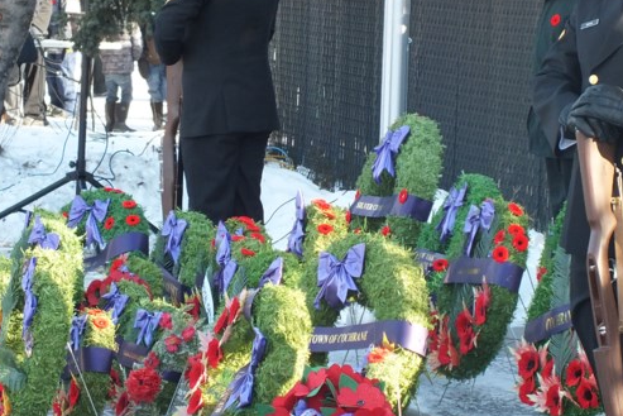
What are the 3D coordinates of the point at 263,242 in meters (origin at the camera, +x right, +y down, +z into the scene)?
(-0.17, 0.12, 10.89)

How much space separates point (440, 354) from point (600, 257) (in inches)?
118

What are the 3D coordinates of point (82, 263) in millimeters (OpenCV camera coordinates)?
(-841, 205, 11320)

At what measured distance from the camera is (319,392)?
28.9 ft

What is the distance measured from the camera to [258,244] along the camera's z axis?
10.7 meters

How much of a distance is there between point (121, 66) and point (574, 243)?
822 inches

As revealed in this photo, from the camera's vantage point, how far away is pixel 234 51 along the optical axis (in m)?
14.4

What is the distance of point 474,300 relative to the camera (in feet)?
35.2

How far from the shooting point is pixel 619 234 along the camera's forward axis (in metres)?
7.95

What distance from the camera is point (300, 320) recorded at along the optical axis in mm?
9053

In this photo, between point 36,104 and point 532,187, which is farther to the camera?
point 36,104

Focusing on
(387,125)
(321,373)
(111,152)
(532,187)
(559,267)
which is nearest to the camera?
(321,373)

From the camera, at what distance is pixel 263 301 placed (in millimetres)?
9125

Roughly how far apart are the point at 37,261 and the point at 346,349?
3.77 feet

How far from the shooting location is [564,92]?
28.2ft

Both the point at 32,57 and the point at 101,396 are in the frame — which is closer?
the point at 101,396

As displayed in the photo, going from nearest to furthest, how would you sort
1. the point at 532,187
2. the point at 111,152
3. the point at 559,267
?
1. the point at 559,267
2. the point at 532,187
3. the point at 111,152

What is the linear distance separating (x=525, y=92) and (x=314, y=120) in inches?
254

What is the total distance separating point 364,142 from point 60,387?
14.0 meters

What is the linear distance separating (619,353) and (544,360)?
2.43 meters

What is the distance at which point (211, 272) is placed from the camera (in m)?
11.1

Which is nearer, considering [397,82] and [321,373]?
[321,373]

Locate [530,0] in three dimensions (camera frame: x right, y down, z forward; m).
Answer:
(1.44, -1.37, 20.25)
